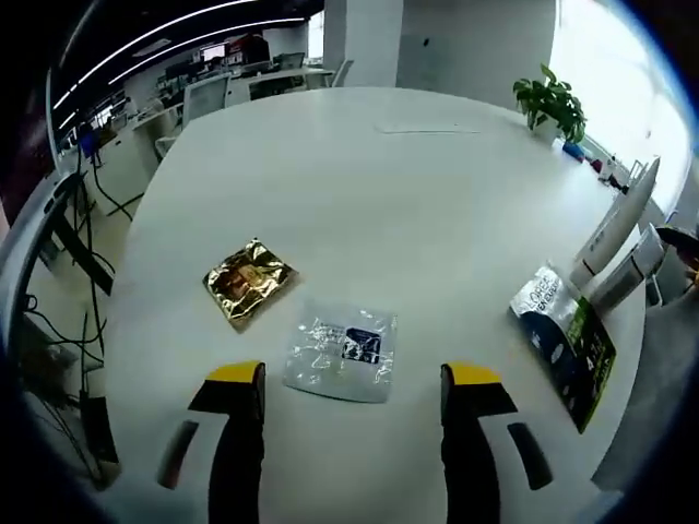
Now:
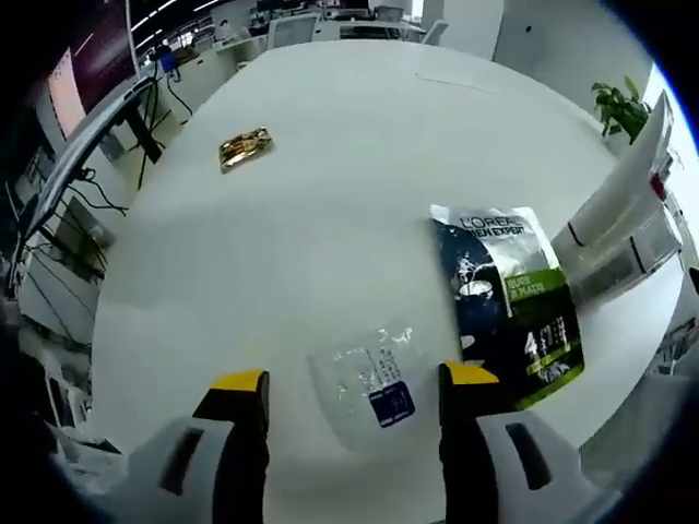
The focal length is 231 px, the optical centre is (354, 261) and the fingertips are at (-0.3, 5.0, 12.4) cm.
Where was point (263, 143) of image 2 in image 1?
[277, 272]
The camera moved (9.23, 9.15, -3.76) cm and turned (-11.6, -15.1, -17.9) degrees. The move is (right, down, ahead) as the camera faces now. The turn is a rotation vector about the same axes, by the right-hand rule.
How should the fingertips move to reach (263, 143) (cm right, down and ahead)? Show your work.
Same point in image 1: (277, 272)
Lens distortion: too large to triangulate
Estimated depth ≈ 21.7 cm
Right of the camera ≈ -10.0 cm
Down from the camera ≈ -13.0 cm
Offset = (right, down, depth) − fingertips = (-10.0, -13.0, 21.7) − (-0.3, 5.0, 12.4) = (-9.7, -18.0, 9.3) cm
Between the fingers? no
